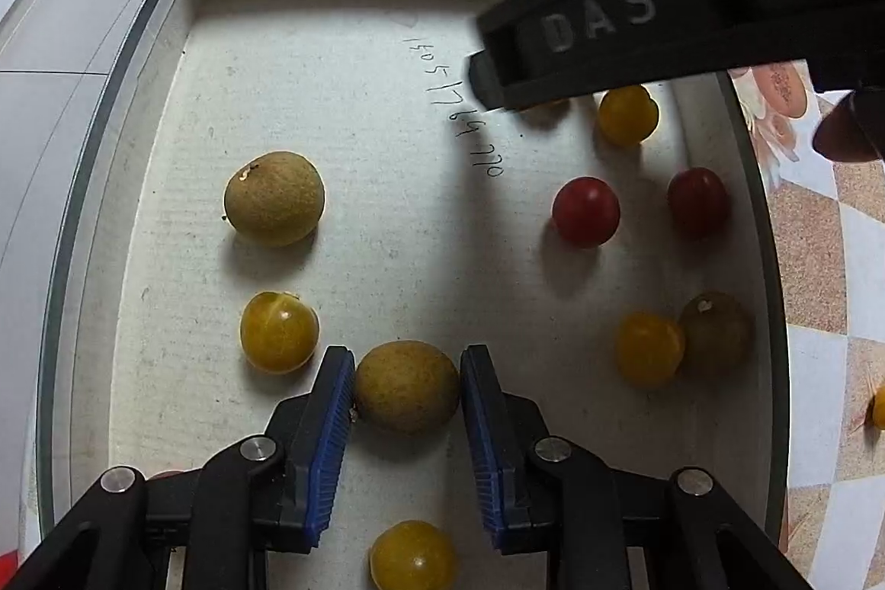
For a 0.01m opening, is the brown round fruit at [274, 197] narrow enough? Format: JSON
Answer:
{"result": false}
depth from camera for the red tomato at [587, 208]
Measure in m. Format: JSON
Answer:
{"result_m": 0.127}
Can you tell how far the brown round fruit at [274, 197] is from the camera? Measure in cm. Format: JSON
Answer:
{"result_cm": 11.8}
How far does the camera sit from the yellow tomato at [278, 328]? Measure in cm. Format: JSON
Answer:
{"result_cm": 11.3}
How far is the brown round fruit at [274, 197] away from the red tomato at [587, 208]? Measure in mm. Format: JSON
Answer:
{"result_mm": 86}
